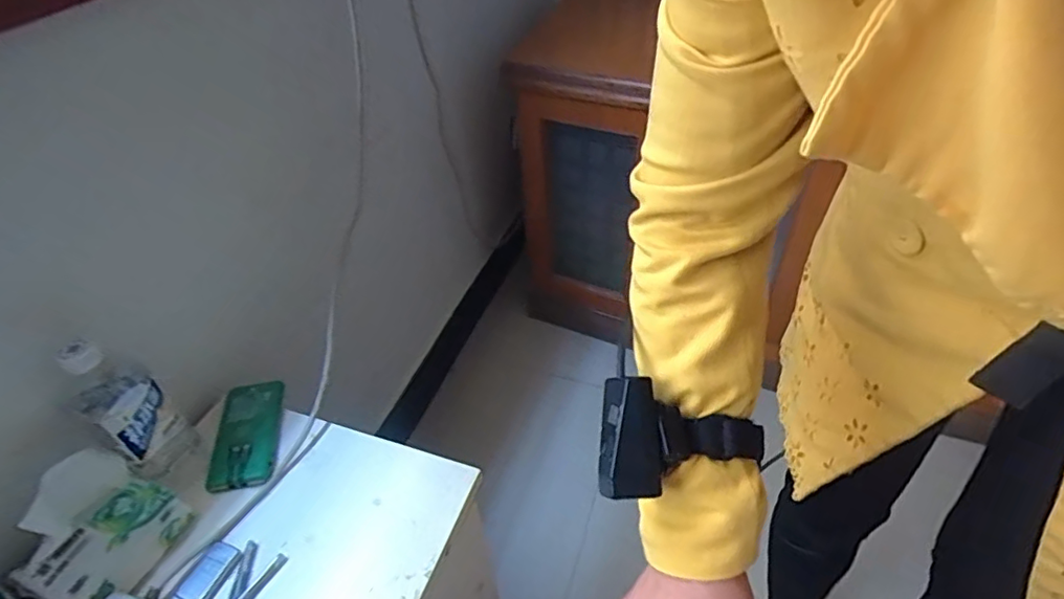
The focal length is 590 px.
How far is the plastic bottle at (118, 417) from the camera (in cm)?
57.1
